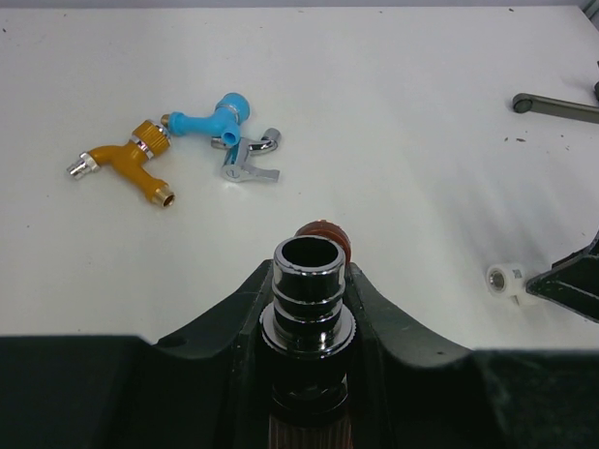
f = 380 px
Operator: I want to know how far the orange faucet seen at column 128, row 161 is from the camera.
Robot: 415 millimeters
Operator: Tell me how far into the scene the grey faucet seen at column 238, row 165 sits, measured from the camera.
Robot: 431 millimeters
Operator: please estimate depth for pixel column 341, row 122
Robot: 518 millimeters
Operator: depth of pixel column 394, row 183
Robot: 485 millimeters
